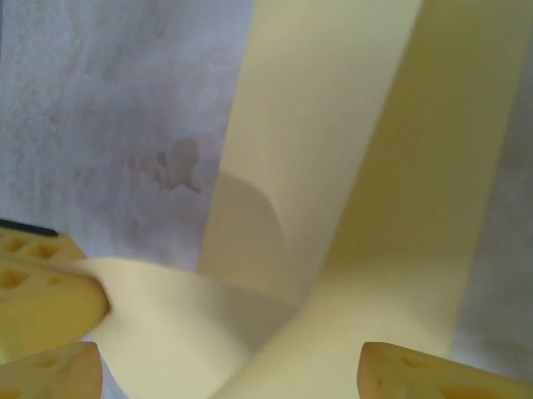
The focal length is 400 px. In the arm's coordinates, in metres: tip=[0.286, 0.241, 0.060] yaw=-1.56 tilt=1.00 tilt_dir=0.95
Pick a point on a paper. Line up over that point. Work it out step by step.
Paper: at (351, 167)
Going straight down, the gripper lands at: (355, 331)
Gap right in the image ~ 0.001 m
Gap up in the image ~ 0.051 m
Image right, in the arm's axes = (cos(yaw), sin(yaw)) = (cos(-1.56), sin(-1.56)) = (0.011, -1.000)
Image up, in the arm's axes = (-sin(yaw), cos(yaw)) = (1.000, 0.011)
Move = gap right * image right + gap up * image up = 0.001 * (0.011, -1.000) + 0.051 * (1.000, 0.011) = (0.051, 0.000) m
Goal = tip + move = (0.286, 0.241) + (0.051, 0.000) = (0.337, 0.241) m
Length of the move = sqrt(0.051**2 + 0.000**2) = 0.051 m
Lined up before the move (within 0.02 m)? 0.051 >= 0.02, so no
